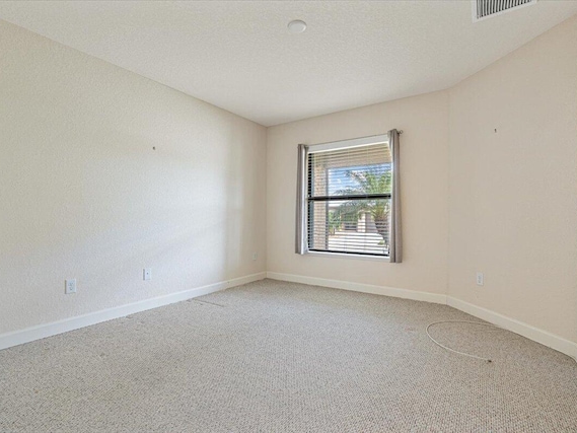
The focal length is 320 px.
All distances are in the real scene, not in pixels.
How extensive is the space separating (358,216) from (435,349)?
6.88ft

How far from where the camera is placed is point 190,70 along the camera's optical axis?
3038 millimetres

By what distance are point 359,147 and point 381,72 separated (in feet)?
3.84

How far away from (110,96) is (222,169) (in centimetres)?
157

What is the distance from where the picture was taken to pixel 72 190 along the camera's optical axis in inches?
104

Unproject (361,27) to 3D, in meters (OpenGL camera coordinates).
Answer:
(0.54, 1.41, -2.37)

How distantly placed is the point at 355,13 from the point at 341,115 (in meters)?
2.09

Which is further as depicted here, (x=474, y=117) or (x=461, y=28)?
(x=474, y=117)

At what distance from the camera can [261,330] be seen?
2.67 metres

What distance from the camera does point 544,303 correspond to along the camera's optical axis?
8.10ft

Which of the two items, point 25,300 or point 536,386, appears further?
point 25,300

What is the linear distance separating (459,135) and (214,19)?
263 centimetres

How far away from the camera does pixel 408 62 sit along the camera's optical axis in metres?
2.90

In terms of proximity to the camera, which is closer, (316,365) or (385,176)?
(316,365)

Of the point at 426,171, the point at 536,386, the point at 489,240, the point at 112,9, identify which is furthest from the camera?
the point at 426,171

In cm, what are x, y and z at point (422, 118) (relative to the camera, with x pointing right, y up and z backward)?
(154, 113, -368)

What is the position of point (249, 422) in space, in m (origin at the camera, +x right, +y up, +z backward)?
(-0.18, -0.96, -1.47)

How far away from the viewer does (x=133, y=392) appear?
1.69 meters

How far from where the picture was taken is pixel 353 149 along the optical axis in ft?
13.8

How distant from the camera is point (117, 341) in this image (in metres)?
2.39

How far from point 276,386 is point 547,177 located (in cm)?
248

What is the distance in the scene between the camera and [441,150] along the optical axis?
3565 millimetres

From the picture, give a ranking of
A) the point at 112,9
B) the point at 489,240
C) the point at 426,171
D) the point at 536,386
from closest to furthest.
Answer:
the point at 536,386, the point at 112,9, the point at 489,240, the point at 426,171
